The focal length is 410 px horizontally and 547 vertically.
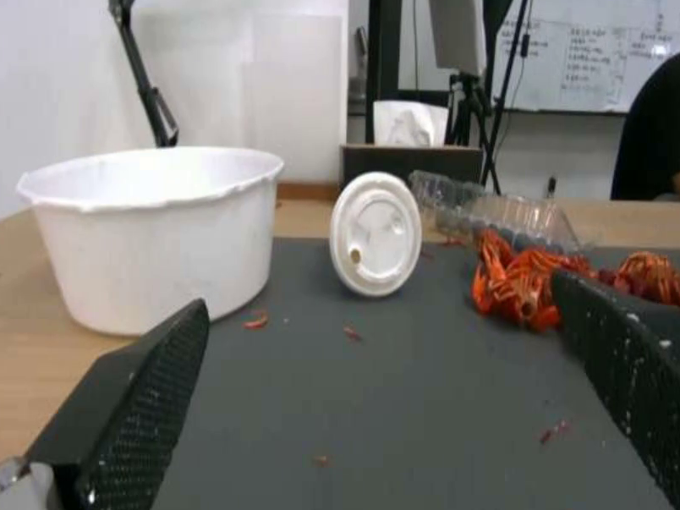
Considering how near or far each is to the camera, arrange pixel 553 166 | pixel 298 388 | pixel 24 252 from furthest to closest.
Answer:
1. pixel 553 166
2. pixel 24 252
3. pixel 298 388

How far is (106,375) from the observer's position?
8.5 cm

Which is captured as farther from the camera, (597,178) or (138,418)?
(597,178)

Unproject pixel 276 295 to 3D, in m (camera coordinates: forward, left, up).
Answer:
(0.408, 0.063, -0.031)

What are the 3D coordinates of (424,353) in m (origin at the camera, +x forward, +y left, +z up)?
(0.326, -0.067, -0.059)

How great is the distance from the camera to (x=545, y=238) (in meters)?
0.473

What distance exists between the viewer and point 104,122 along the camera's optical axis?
2.481ft

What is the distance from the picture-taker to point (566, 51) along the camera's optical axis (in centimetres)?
237.2

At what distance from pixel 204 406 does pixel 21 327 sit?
0.668ft

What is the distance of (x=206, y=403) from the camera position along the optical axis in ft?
0.892

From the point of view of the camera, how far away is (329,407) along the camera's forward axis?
271 mm

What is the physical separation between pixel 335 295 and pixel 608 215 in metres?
0.552

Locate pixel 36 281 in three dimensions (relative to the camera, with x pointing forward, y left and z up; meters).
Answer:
(0.430, 0.320, -0.021)

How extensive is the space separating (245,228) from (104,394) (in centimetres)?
27.8

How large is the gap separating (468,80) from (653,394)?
6.872ft

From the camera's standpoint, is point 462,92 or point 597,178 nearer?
point 462,92

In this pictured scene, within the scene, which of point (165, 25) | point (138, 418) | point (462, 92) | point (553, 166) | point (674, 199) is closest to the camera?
point (138, 418)

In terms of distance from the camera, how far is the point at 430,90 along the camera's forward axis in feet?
8.578

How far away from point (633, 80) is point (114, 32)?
2772mm

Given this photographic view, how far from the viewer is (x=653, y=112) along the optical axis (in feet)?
5.402

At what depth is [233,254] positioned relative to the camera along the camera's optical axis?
1.152ft

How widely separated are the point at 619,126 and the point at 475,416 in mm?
3058

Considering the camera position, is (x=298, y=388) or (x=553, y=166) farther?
(x=553, y=166)
